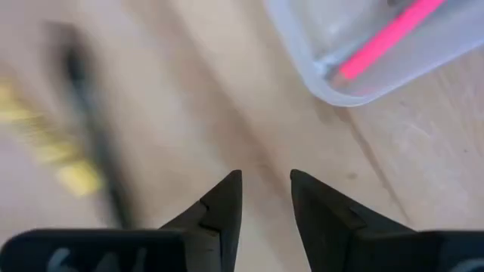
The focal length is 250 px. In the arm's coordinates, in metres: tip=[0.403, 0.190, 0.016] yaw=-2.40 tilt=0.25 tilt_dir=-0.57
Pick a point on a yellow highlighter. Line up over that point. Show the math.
Yellow highlighter: pixel (57, 153)
Going straight down, the gripper lands at: (266, 172)
Error right in the image ≈ -0.104 m
Error up in the image ≈ 0.009 m
Image right, in the arm's axes = (cos(yaw), sin(yaw)) = (cos(-2.40), sin(-2.40)) = (-0.737, -0.675)
Image up, in the arm's axes = (-sin(yaw), cos(yaw)) = (0.675, -0.737)
Move = error right × image right + error up × image up = -0.104 × (-0.737, -0.675) + 0.009 × (0.675, -0.737) = (0.083, 0.064) m
Target = tip + move = (0.403, 0.190) + (0.083, 0.064) = (0.486, 0.254) m
Length of the move = √(0.083² + 0.064²) = 0.105 m
Lined up before moving (within 0.02 m)? 0.105 ≥ 0.02, so no
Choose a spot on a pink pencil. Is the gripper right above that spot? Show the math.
Pink pencil: pixel (409, 25)
Going straight down, the gripper lands at: (266, 172)
Error right in the image ≈ 0.059 m
Error up in the image ≈ 0.066 m
Image right, in the arm's axes = (cos(yaw), sin(yaw)) = (cos(-2.40), sin(-2.40)) = (-0.737, -0.675)
Image up, in the arm's axes = (-sin(yaw), cos(yaw)) = (0.675, -0.737)
Move = error right × image right + error up × image up = 0.059 × (-0.737, -0.675) + 0.066 × (0.675, -0.737) = (0.001, -0.088) m
Target = tip + move = (0.403, 0.190) + (0.001, -0.088) = (0.404, 0.102) m
Length of the move = √(0.001² + (-0.088)²) = 0.088 m
Lined up (within 0.02 m)? 0.088 ≥ 0.02, so no
